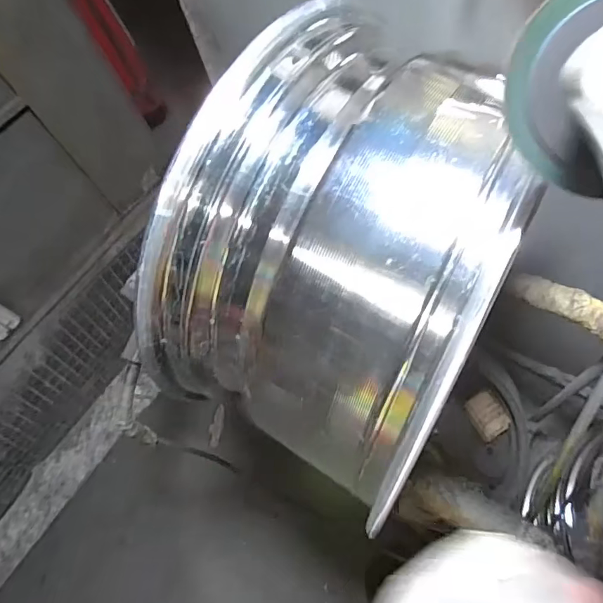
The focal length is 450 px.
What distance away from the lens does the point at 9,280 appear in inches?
57.97

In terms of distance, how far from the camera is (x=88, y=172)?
1458 millimetres

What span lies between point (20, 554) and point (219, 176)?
1366 millimetres

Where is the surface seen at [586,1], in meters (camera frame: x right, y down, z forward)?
(0.121, -0.128, 0.160)

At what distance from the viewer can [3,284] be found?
146.6 centimetres

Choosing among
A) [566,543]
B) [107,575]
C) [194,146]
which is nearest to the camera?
[194,146]

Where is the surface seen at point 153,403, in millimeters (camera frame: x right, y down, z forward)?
(-408, 266, 1402)

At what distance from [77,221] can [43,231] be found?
10.0cm

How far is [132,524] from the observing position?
132.2 centimetres

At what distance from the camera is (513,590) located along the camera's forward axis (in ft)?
0.66

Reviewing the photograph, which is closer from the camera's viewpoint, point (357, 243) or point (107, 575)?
point (357, 243)

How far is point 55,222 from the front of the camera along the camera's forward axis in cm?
149.0

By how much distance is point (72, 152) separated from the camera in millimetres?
1403

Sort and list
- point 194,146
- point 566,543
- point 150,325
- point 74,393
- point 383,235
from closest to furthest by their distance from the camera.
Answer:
point 383,235 → point 194,146 → point 150,325 → point 566,543 → point 74,393

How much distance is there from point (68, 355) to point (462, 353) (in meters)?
1.48

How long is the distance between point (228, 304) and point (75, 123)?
1.28 metres

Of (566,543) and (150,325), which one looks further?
(566,543)

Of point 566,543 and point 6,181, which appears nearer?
point 566,543

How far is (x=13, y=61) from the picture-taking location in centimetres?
116.3

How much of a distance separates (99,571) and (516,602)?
134.6cm

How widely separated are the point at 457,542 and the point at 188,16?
0.98 metres

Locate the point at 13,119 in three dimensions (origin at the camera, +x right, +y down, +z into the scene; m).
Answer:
(-0.783, -0.520, 1.262)

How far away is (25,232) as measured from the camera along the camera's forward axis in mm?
1450
